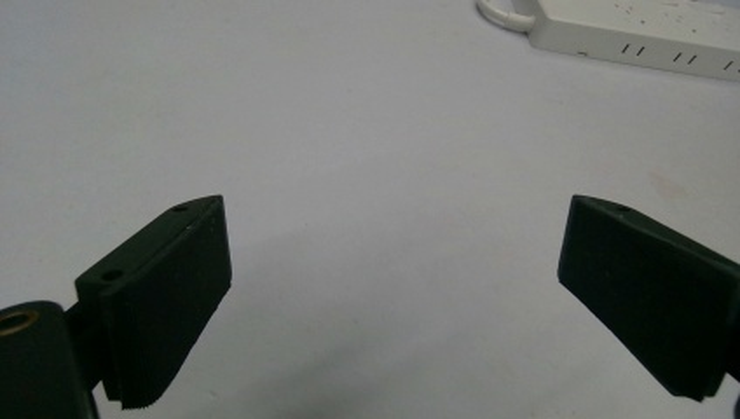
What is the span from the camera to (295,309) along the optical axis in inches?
5.41

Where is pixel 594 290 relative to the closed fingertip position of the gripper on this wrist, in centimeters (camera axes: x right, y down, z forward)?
(4.2, 1.7, -2.4)

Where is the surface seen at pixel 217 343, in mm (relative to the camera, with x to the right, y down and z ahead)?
(-51, 45, 127)

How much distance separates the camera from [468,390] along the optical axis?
130mm

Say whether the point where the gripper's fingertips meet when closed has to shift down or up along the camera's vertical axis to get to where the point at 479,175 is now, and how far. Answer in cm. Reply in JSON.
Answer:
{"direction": "up", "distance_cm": 2.0}

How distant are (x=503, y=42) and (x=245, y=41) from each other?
0.187m

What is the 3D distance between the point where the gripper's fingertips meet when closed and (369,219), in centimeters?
5.6

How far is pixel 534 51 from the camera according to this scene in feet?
0.939

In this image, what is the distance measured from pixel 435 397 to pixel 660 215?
0.525 ft

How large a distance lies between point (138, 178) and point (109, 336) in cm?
12.1

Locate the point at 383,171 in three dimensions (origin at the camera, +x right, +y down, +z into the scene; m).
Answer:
(0.006, -0.018, 0.185)

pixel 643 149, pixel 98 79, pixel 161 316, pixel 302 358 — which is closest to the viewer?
pixel 161 316

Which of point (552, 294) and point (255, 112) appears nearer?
point (552, 294)

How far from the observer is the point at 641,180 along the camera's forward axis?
21.3 cm

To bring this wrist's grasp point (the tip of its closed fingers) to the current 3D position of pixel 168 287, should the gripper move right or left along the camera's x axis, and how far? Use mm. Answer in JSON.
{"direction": "left", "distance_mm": 47}

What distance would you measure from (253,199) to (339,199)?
0.121ft

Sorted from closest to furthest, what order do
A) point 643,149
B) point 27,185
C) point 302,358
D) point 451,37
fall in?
point 302,358 → point 27,185 → point 643,149 → point 451,37

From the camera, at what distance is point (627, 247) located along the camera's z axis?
78 millimetres

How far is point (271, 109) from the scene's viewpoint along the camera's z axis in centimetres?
19.9

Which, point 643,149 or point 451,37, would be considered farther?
point 451,37

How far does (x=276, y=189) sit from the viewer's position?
16.9 cm

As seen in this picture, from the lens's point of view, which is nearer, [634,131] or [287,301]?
[287,301]

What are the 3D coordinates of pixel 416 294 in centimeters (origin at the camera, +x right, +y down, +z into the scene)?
(1.8, 3.3, 14.9)

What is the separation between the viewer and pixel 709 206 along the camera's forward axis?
0.208m

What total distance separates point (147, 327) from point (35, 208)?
0.409 feet

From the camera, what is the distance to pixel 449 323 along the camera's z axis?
0.143 metres

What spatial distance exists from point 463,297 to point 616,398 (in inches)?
2.51
